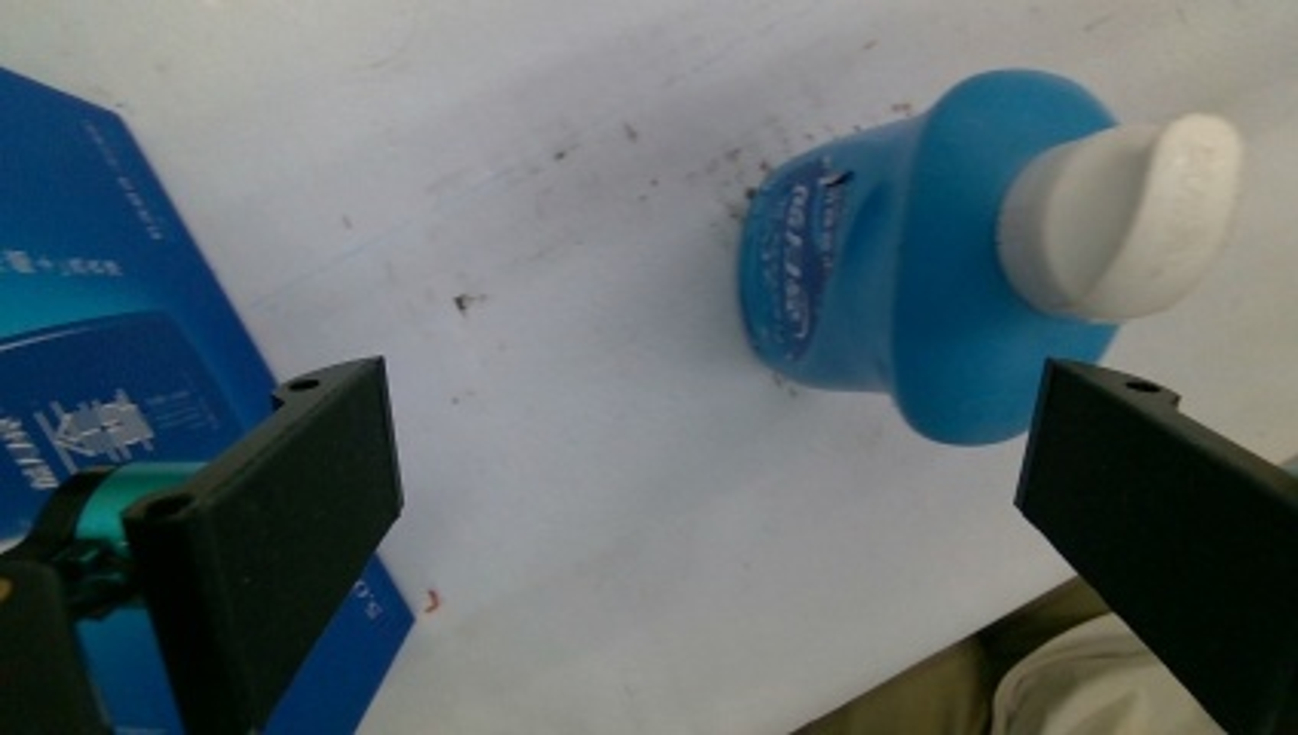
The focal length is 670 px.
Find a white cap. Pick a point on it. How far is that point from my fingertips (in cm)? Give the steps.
Where the fingertips would meet: pixel (705, 411), depth: about 11.4 cm
White cap: pixel (1118, 203), depth: about 10.4 cm
Forward = object depth - fingertip depth = 10.4 - 11.4 = -1.0 cm
Right of the fingertips: about 6.5 cm
Down from the fingertips: about -3.3 cm
Straight-line distance = sqrt(forward^2 + right^2 + down^2) = sqrt((-1.0)^2 + 6.5^2 + (-3.3)^2) = 7.4 cm
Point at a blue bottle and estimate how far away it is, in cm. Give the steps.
Location: (880, 298)
Edge pixels: (891, 394), (1026, 72)
Size in pixels = sqrt((1026 - 891)^2 + (394 - 72)^2) = 349 px
Actual size: about 7.3 cm
Distance = focal length * actual size / size in pixels = 670 * 7.3 / 349 = 14.0 cm
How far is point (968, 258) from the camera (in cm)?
13.1
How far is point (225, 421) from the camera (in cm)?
23.2
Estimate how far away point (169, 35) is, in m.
0.264
